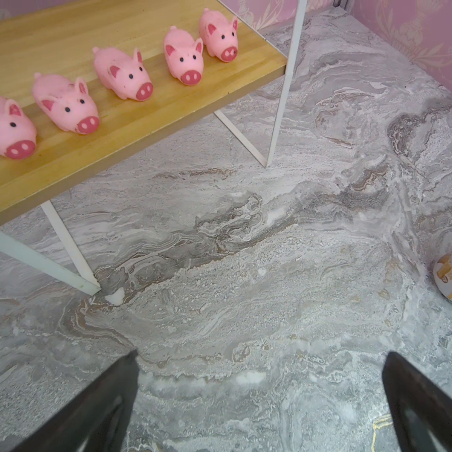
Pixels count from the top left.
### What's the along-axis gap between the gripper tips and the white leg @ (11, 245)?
93 mm.

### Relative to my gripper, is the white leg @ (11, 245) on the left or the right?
Left.

